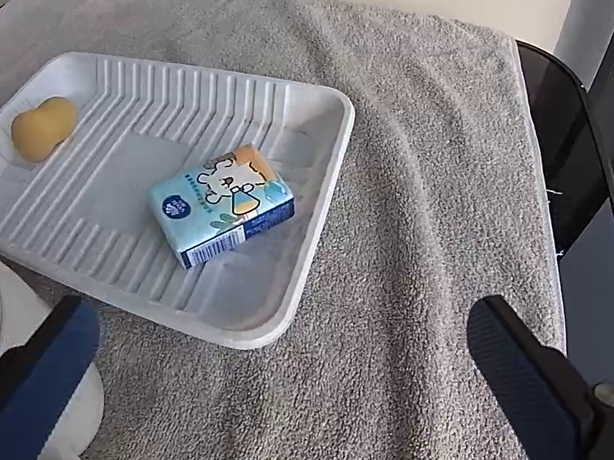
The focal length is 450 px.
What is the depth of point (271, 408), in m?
0.198
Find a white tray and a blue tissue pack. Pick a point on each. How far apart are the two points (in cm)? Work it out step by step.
White tray: pixel (70, 217), depth ≈ 28.2 cm
Blue tissue pack: pixel (208, 210), depth ≈ 24.9 cm
Offset across the image ≈ 10.4 cm
Depth offset = 28.2 - 24.9 = 3.3 cm
Straight-line distance = sqrt(offset across the image^2 + depth offset^2) = sqrt(10.4^2 + 3.3^2) = 10.9 cm
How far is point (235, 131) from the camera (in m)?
0.334
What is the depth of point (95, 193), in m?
0.295
